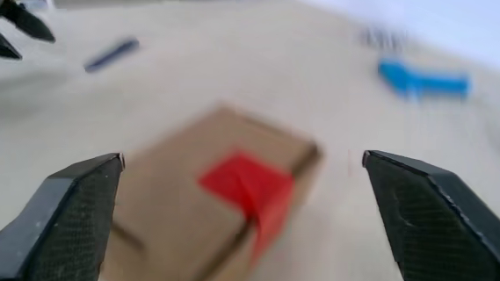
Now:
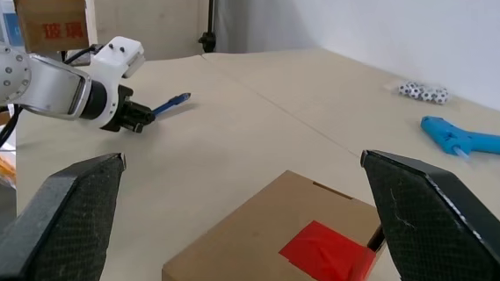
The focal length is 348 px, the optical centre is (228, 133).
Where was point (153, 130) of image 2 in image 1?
[97, 74]
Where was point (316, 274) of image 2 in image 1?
[229, 201]
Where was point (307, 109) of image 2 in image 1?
[264, 54]
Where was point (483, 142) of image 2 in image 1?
[434, 85]
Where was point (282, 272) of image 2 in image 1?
[194, 200]
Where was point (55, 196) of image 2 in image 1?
on the gripper
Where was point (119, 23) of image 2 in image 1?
out of view
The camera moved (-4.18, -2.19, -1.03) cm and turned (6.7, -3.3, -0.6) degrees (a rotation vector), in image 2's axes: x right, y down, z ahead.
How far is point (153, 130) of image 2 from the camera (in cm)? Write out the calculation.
Match in image 1: (97, 74)
Lens distortion: small
Without the rotation = (97, 74) rotated by (-6.7, 3.3, 0.6) degrees = (121, 115)
Disparity in x = 121 - 153 = -32 px
Pixels from centre = 121 - 228 = -107 px
Depth = (focal length * move right - pixels from centre * move ahead) / disparity = (348 * (-4.18) - (-107) * (-1.03)) / (-32) = (-1454.64 - 110.21) / (-32) = -1564.85 / (-32) = 48.9 cm
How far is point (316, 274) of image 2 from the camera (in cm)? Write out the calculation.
Match in image 1: (229, 201)
Lens distortion: small
Without the rotation = (229, 201) rotated by (-6.7, 3.3, 0.6) degrees = (248, 245)
Disparity in x = 248 - 316 = -68 px
Pixels from centre = 248 - 228 = 20 px
Depth = (focal length * move right - pixels from centre * move ahead) / disparity = (348 * (-4.18) - 20 * (-1.03)) / (-68) = (-1454.64 - (-20.6)) / (-68) = -1434.04 / (-68) = 21.1 cm
